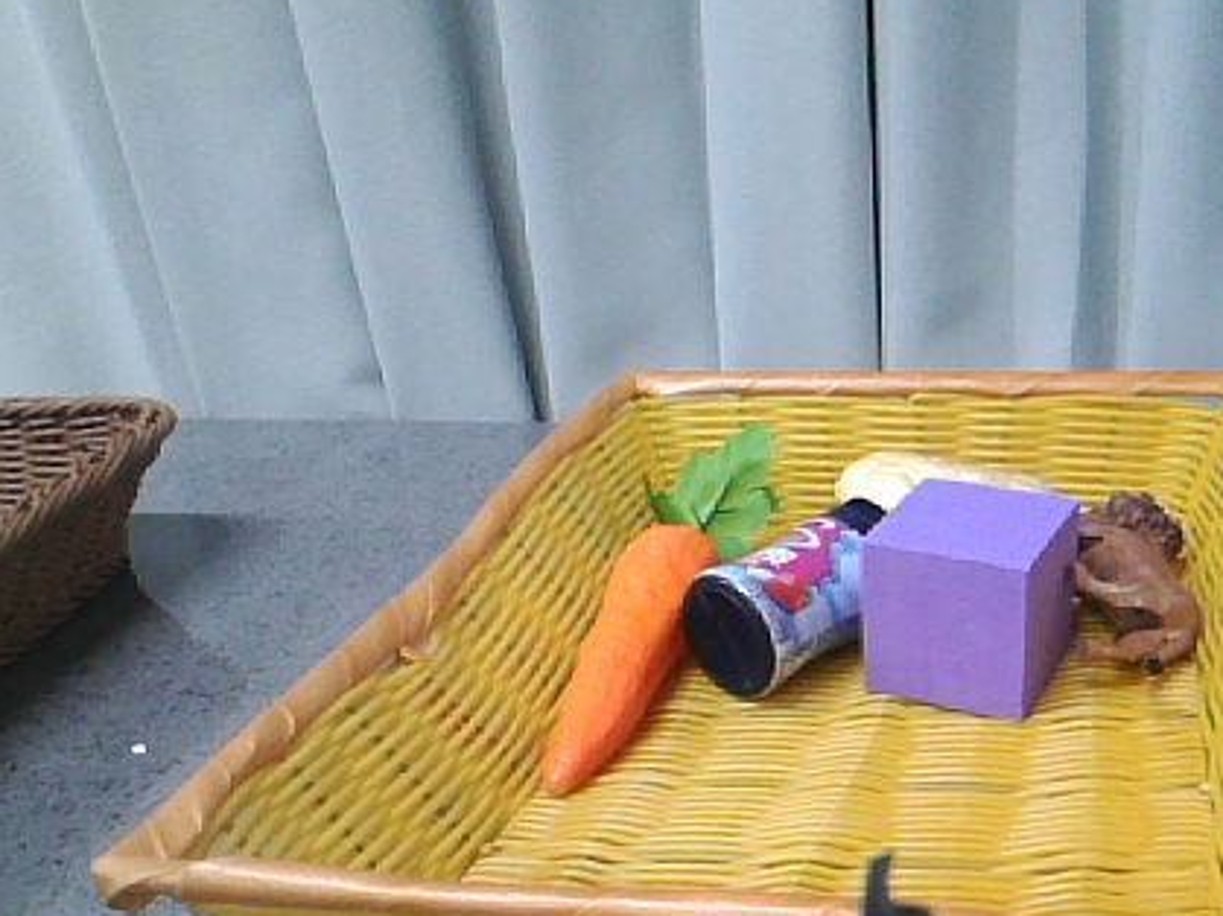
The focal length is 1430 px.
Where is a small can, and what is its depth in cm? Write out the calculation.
Position in the image: (766, 611)
Endpoints: (769, 546), (823, 653)
Size in pixels = sqrt((823 - 769)**2 + (653 - 546)**2) = 120 px
Physical size ~ 4.2 cm
Distance = focal length * physical size / size in pixels = 1430 * 4.2 / 120 = 50.0 cm
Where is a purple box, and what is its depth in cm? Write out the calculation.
Position in the image: (967, 567)
Endpoints: (961, 708), (972, 484)
Size in pixels = sqrt((972 - 961)**2 + (708 - 484)**2) = 224 px
Physical size ~ 8.0 cm
Distance = focal length * physical size / size in pixels = 1430 * 8.0 / 224 = 51.1 cm
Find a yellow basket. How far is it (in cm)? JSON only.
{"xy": [1169, 856], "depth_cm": 41.6}
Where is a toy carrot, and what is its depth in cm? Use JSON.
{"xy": [722, 500], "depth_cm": 57.3}
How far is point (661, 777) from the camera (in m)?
0.47
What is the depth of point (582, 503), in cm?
56.8
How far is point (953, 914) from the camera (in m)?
0.29
